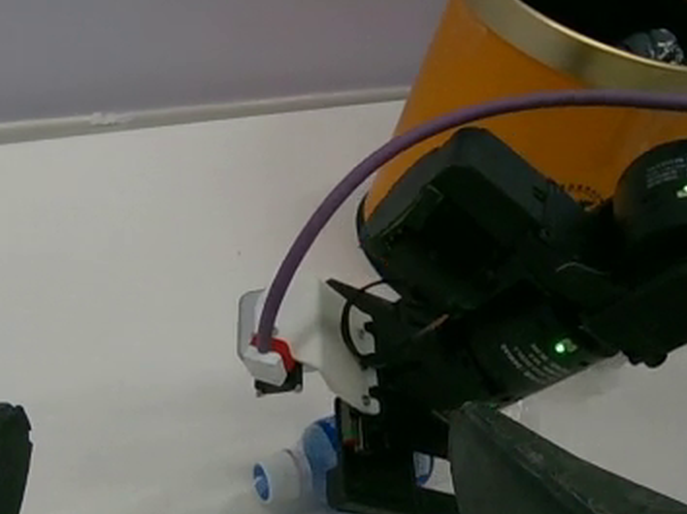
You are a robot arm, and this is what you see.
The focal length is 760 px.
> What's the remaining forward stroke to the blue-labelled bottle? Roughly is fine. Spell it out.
one hundred fifty-five millimetres
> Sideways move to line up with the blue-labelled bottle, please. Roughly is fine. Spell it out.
right by twenty-one millimetres
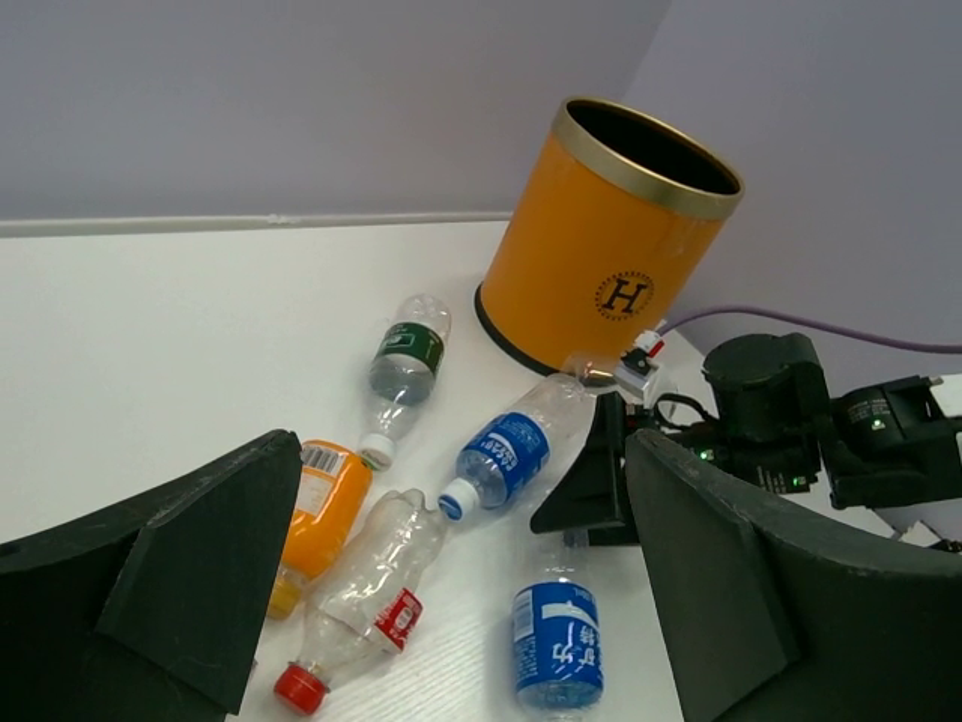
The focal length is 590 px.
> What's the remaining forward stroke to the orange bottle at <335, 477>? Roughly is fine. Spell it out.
one hundred twenty-one millimetres
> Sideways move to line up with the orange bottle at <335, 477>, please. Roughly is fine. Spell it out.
left by ninety-nine millimetres
